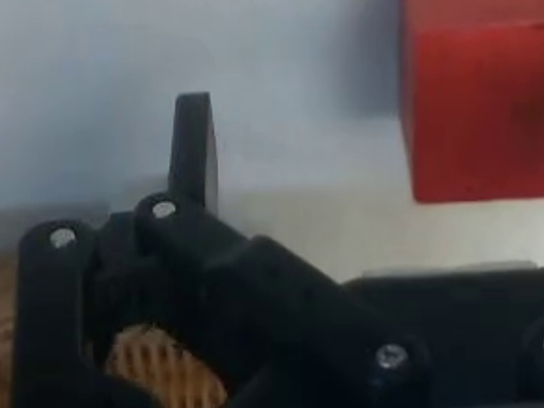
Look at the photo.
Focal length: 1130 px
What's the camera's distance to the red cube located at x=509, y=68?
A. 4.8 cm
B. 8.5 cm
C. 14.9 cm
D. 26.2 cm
D. 26.2 cm
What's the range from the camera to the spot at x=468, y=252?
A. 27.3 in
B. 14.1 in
B. 14.1 in
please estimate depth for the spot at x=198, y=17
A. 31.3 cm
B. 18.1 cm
A. 31.3 cm
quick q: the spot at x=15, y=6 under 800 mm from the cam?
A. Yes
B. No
A. Yes
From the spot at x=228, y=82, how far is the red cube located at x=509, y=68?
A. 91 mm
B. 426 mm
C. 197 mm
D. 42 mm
A. 91 mm
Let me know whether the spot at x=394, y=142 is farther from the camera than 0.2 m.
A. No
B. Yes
B. Yes
